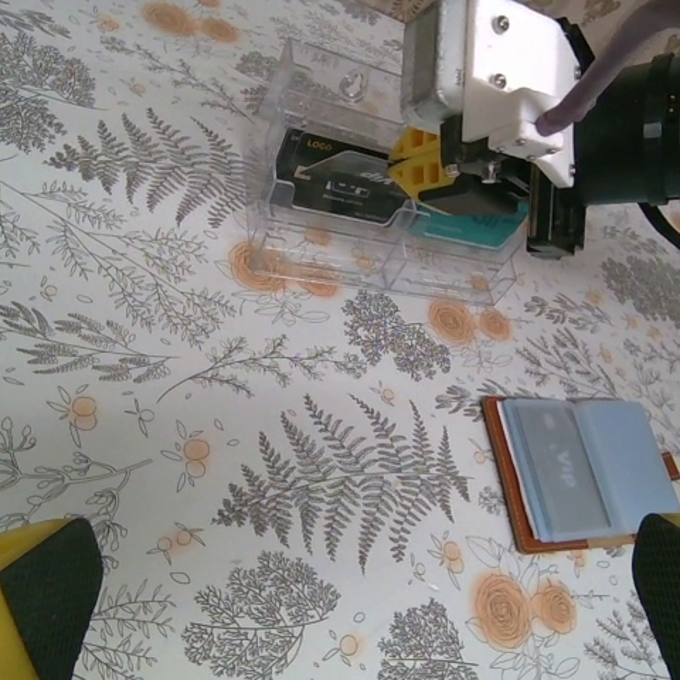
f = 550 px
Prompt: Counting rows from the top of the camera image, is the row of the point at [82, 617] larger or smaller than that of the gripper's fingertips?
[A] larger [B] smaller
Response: [A]

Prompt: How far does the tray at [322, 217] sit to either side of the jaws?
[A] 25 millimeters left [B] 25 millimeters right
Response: [A]

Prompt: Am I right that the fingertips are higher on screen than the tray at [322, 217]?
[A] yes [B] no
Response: [B]

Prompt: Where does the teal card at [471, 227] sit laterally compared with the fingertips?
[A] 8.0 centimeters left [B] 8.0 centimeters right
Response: [B]

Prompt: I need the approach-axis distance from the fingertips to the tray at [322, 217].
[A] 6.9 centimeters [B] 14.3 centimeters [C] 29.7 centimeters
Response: [C]

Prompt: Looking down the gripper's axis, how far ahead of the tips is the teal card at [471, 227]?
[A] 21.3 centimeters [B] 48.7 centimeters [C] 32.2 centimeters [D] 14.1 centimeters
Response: [C]

